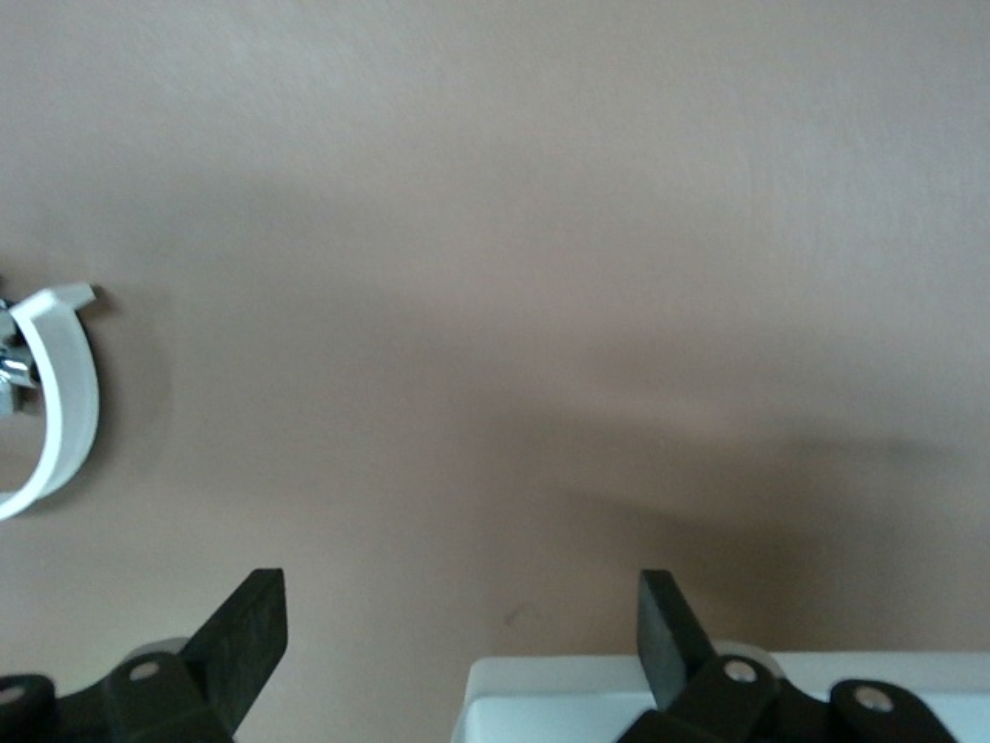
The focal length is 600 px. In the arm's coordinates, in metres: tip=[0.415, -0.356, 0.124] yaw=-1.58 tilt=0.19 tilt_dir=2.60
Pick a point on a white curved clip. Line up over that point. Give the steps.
White curved clip: at (47, 318)
Where the gripper would land: (505, 438)
Offset right in the image ≈ -0.213 m
Offset up in the image ≈ 0.062 m
Image right, in the arm's axes = (cos(yaw), sin(yaw)) = (cos(-1.58), sin(-1.58)) = (-0.009, -1.000)
Image up, in the arm's axes = (-sin(yaw), cos(yaw)) = (1.000, -0.009)
Move = offset right × image right + offset up × image up = -0.213 × (-0.009, -1.000) + 0.062 × (1.000, -0.009) = (0.064, 0.212) m
New position = tip + move = (0.415, -0.356) + (0.064, 0.212) = (0.479, -0.144) m
Distance to move = √(0.064² + 0.212²) = 0.221 m
Lined up already (within 0.02 m)? 0.221 ≥ 0.02, so no
